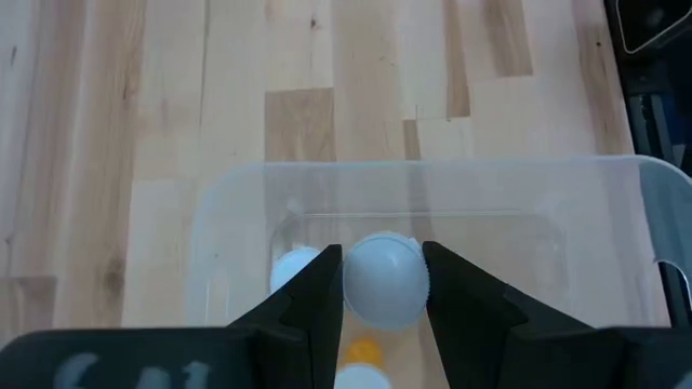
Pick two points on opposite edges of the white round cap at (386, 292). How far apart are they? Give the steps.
Actual size ≈ 2.6 cm
Endpoints: (386, 233), (386, 327)
Apparent size = 327 - 233 = 94 px
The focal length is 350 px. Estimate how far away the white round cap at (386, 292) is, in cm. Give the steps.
Depth = focal length * actual size / apparent size = 350 * 2.6 / 94 = 9.7 cm
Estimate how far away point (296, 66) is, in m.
0.238
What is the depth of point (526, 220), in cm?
21.1
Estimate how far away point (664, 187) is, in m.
0.208
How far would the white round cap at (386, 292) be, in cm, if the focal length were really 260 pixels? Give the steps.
Depth = focal length * actual size / apparent size = 260 * 2.6 / 94 = 7.2 cm
